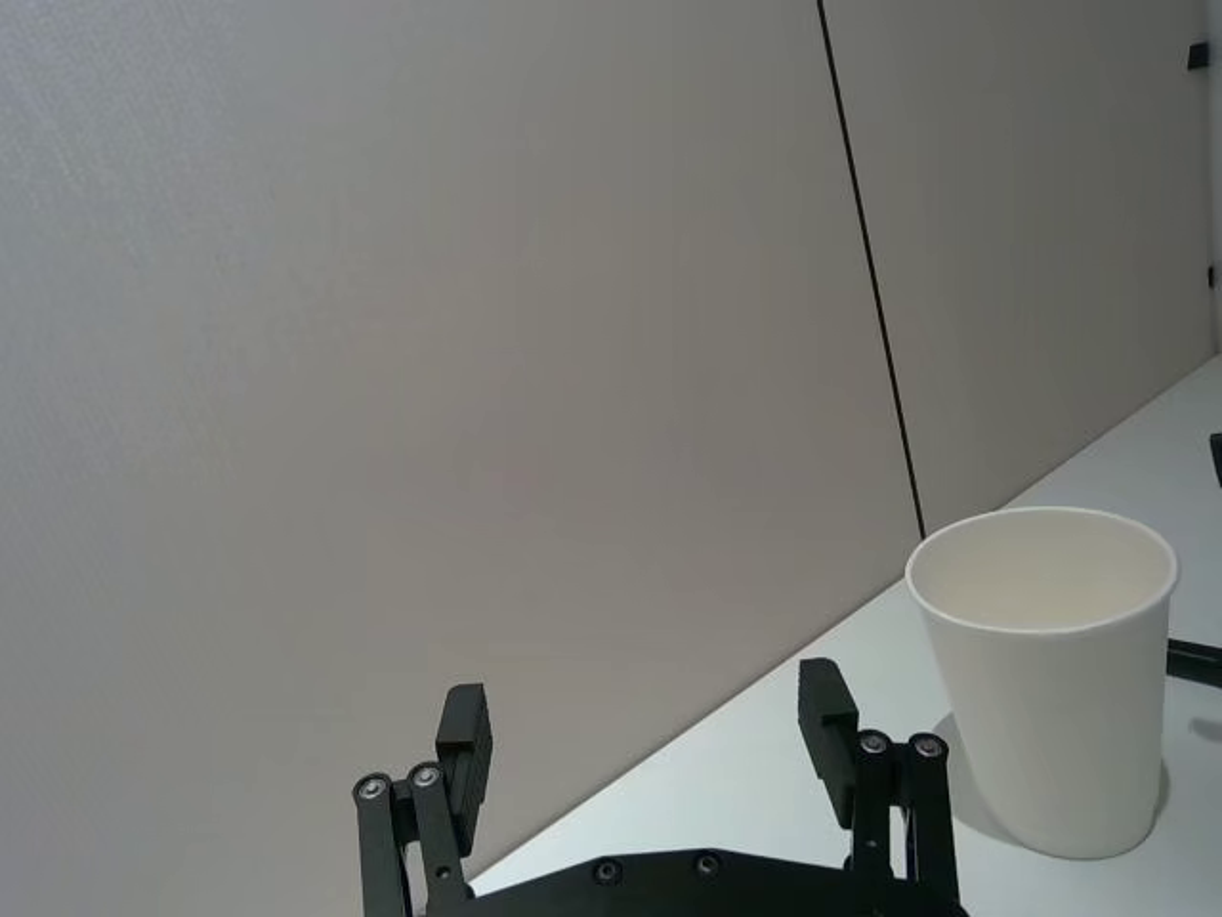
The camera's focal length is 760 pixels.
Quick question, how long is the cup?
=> ~13.1 centimetres
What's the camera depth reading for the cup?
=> ~30.8 centimetres
